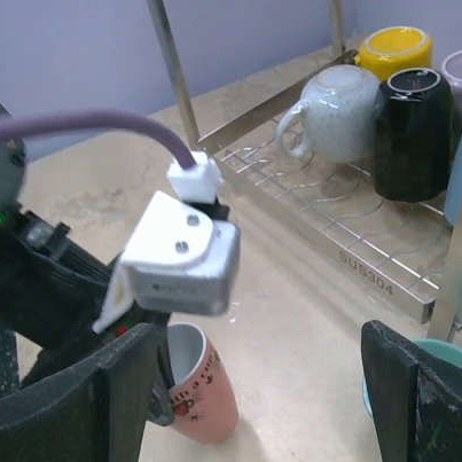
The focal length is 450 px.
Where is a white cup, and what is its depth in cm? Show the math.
Pixel: (336, 106)
Edge pixels: (322, 155), (332, 67)
Span in the image = sqrt((332 - 322)^2 + (155 - 67)^2) = 89 px
True span ≈ 9.6 cm
Depth = focal length * true span / span in the image = 450 * 9.6 / 89 = 48.5 cm
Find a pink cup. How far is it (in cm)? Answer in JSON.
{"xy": [203, 398], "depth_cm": 32.2}
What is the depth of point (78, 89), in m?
0.733
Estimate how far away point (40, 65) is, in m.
0.690
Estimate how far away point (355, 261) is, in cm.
40.7
